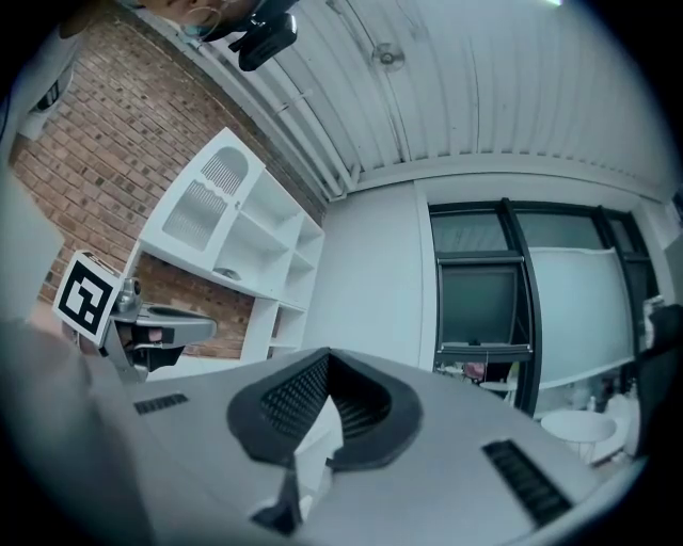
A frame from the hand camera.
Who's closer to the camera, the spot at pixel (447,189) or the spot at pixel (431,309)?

spot at pixel (431,309)

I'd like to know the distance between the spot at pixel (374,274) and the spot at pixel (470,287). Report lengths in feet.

2.8

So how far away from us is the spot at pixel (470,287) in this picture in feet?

3.8

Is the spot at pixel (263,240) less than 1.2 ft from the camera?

No.

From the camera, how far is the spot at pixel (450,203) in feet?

4.7

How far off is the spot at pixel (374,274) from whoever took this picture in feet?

4.1

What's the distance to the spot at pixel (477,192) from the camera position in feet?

4.0

